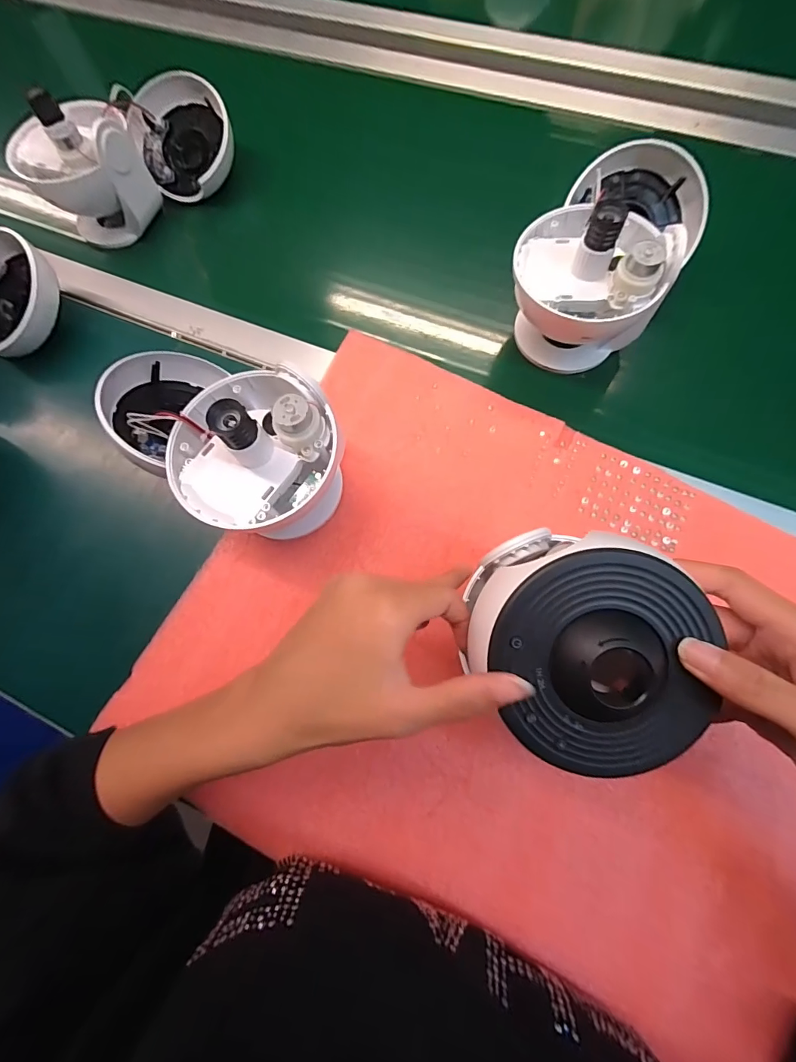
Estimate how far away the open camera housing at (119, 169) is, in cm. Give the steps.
Edges: (5, 156), (234, 156)
Real span ≈ 24.3 cm
Apparent span = 234 − 5 = 229 px
Focal length ≈ 420 px
Depth = focal length × real span / apparent span = 420 × 24.3 / 229 = 44.6 cm
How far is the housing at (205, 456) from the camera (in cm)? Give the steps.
Edges: (95, 411), (342, 445)
Real span ≈ 18.7 cm
Apparent span = √((342 − 95)² + (445 − 411)²) = 249 px
Depth = focal length × real span / apparent span = 420 × 18.7 / 249 = 31.5 cm
